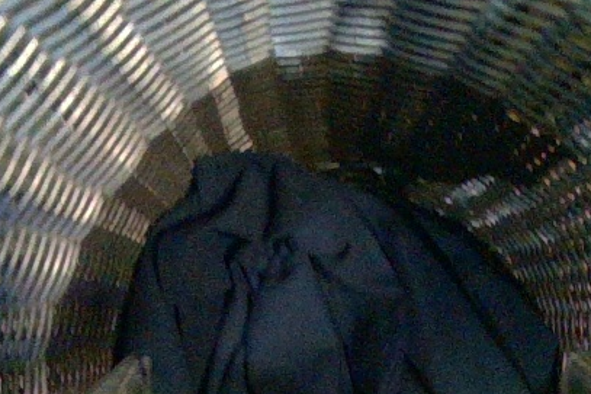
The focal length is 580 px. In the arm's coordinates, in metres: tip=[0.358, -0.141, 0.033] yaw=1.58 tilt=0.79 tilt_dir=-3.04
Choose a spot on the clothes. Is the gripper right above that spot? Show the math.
Clothes: pixel (337, 391)
Going straight down, the gripper lands at: (344, 385)
Error right in the picture ~ -0.004 m
Error up in the picture ~ -0.003 m
Picture right, in the arm's axes = (cos(yaw), sin(yaw)) = (cos(1.58), sin(1.58)) = (-0.009, 1.000)
Picture up, in the arm's axes = (-sin(yaw), cos(yaw)) = (-1.000, -0.009)
Move = error right * picture right + error up * picture up = -0.004 * (-0.009, 1.000) + (-0.003) * (-1.000, -0.009) = (0.003, -0.004) m
New position = tip + move = (0.358, -0.141) + (0.003, -0.004) = (0.361, -0.145) m
Distance to move = sqrt(0.003**2 + (-0.004)**2) = 0.005 m
Lined up (within 0.02 m)? 0.005 < 0.02, so yes
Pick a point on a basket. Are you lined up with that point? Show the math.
Basket: pixel (5, 101)
Going straight down, the gripper lands at: (344, 385)
Error right in the picture ~ -0.128 m
Error up in the picture ~ 0.102 m
Picture right, in the arm's axes = (cos(yaw), sin(yaw)) = (cos(1.58), sin(1.58)) = (-0.009, 1.000)
Picture up, in the arm's axes = (-sin(yaw), cos(yaw)) = (-1.000, -0.009)
Move = error right * picture right + error up * picture up = -0.128 * (-0.009, 1.000) + 0.102 * (-1.000, -0.009) = (-0.101, -0.129) m
New position = tip + move = (0.358, -0.141) + (-0.101, -0.129) = (0.257, -0.270) m
Distance to move = sqrt((-0.101)**2 + (-0.129)**2) = 0.164 m
Lined up (within 0.02 m)? 0.164 >= 0.02, so no
